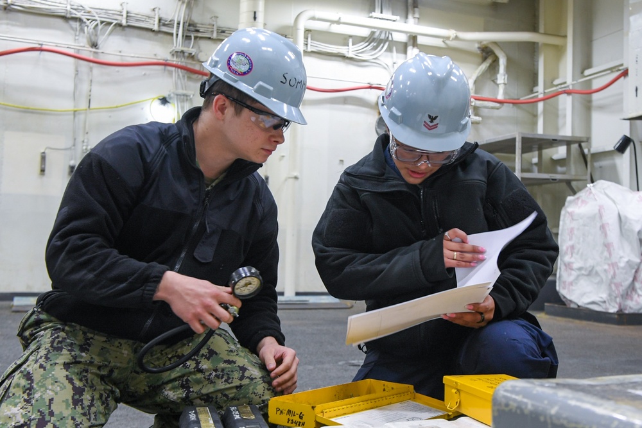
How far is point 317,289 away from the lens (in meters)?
5.71

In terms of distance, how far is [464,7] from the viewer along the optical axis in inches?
249

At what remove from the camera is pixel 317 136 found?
5785 mm

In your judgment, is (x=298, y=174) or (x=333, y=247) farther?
(x=298, y=174)

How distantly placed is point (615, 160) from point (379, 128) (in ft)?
7.86

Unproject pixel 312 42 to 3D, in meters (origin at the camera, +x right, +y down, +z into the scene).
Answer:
(-0.09, -1.77, 5.72)

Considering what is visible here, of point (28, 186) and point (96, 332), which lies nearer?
point (96, 332)

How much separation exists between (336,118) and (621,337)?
3359 mm

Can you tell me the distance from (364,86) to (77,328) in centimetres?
498

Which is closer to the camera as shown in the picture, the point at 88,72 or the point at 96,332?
the point at 96,332

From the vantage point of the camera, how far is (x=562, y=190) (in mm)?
6270

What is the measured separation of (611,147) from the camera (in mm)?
5539

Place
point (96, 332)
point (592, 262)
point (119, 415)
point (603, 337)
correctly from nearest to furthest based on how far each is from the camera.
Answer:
point (96, 332)
point (119, 415)
point (603, 337)
point (592, 262)

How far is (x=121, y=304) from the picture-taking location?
3.87 ft

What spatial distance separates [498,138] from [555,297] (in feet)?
5.30

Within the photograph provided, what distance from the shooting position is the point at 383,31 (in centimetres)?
591

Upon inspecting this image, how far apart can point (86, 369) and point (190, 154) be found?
0.55 meters

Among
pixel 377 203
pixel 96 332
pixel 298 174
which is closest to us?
pixel 96 332

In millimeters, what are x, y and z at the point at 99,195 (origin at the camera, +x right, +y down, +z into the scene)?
(-493, -42, 1233)

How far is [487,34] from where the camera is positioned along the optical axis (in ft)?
19.3

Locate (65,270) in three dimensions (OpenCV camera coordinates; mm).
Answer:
(-540, 119, 1169)

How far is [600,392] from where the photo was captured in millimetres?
417

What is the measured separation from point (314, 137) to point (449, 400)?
189 inches
